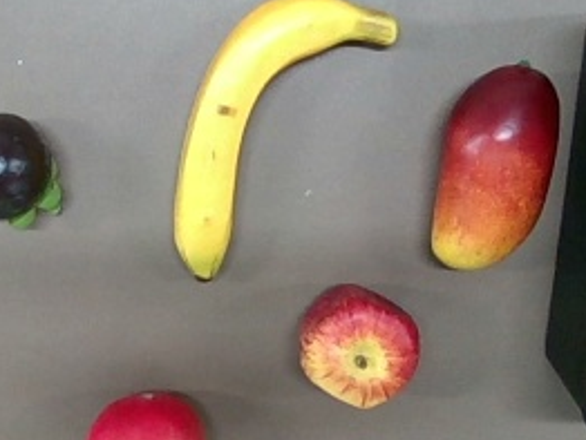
Which direction must the tray at pixel column 575, row 226 be moved, horizontally, to be centred in the photograph?
[A] left [B] right
Answer: [A] left
What horizontal direction, left or right, takes the banana to the tray at pixel column 575, row 226 in this picture?
[A] right [B] left
Answer: [A] right
What horizontal direction, left or right, takes the apple to the tray at pixel column 575, row 226 in this picture?
[A] left [B] right
Answer: [B] right
Is the apple narrow enough to fit in the gripper, which opens to 0.1 meters?
[A] Yes [B] No
Answer: [A] Yes
To place the apple at the tray at pixel column 575, row 226, would a person move it down or up in the picture?
[A] down [B] up
Answer: [B] up
Image question: is the apple up or down from the banana?
[A] up [B] down
Answer: [B] down
